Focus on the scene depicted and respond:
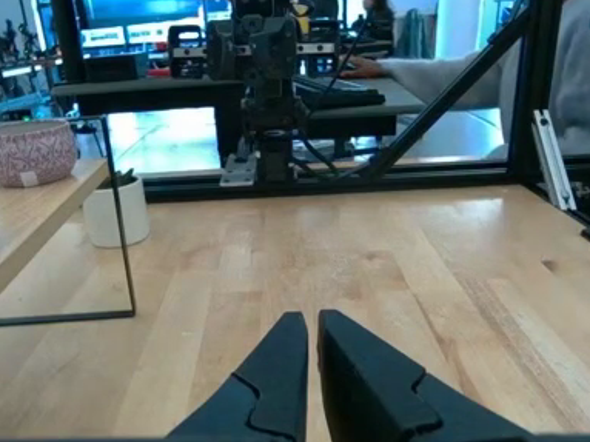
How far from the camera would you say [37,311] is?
456 millimetres

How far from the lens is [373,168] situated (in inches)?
29.54

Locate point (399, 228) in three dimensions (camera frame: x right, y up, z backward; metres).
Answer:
(0.125, -0.010, -0.613)

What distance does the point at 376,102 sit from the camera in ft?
3.482

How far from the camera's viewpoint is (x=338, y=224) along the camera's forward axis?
0.637 metres

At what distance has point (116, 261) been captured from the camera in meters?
0.555

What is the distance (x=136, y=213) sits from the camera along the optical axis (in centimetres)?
59.5

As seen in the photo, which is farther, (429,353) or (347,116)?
(347,116)

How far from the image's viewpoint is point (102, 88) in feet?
3.367

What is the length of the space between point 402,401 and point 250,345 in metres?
0.344

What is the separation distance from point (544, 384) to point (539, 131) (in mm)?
467

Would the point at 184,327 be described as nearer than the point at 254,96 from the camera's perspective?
Yes

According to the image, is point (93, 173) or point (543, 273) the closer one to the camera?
point (93, 173)

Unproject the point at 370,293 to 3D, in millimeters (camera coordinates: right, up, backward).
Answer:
(70, -68, -470)

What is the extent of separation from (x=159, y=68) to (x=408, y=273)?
0.804 meters

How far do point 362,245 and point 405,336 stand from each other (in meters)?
0.181

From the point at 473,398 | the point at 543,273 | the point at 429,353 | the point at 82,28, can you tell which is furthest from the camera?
the point at 82,28

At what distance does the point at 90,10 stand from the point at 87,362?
87.2 centimetres

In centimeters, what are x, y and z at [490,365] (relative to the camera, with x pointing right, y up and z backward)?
(14.1, -10.5, -36.7)

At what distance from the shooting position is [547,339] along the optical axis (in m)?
0.396

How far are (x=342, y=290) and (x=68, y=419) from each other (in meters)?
0.262

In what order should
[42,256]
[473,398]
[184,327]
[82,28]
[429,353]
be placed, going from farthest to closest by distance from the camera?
[82,28], [42,256], [184,327], [429,353], [473,398]

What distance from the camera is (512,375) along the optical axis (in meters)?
0.357
